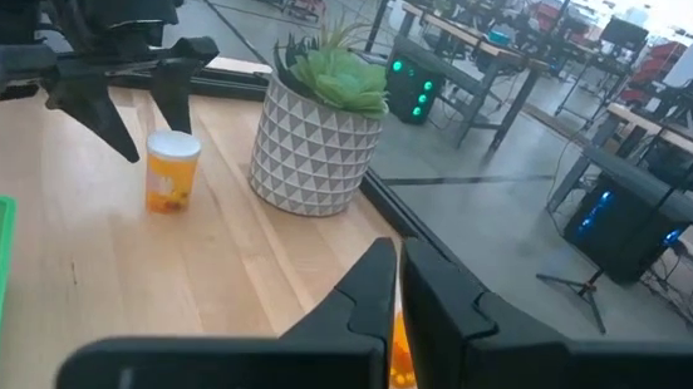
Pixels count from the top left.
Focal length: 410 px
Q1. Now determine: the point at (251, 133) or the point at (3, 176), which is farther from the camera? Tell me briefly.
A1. The point at (251, 133), by depth.

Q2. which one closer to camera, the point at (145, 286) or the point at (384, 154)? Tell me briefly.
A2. Should be the point at (145, 286).

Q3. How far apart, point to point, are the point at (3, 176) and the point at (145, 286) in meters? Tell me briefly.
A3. I get 0.173 m.

